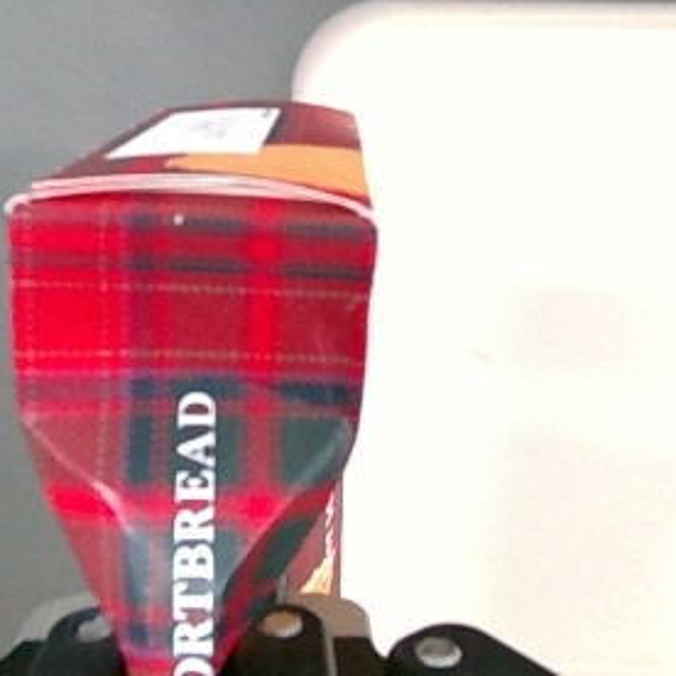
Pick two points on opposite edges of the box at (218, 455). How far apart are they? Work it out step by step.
Real size ≈ 3.4 cm
Edge pixels: (34, 463), (347, 450)
Size in pixels = √((347 - 34)² + (463 - 450)²) = 313 px
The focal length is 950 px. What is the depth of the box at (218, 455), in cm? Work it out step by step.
Distance from the camera = focal length × real size / size in pixels = 950 × 3.4 / 313 = 10.3 cm
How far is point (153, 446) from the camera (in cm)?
10.3
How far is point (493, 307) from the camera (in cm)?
36.1
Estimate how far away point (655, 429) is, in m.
0.362
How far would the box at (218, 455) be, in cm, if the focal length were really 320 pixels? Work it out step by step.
Distance from the camera = focal length × real size / size in pixels = 320 × 3.4 / 313 = 3.5 cm
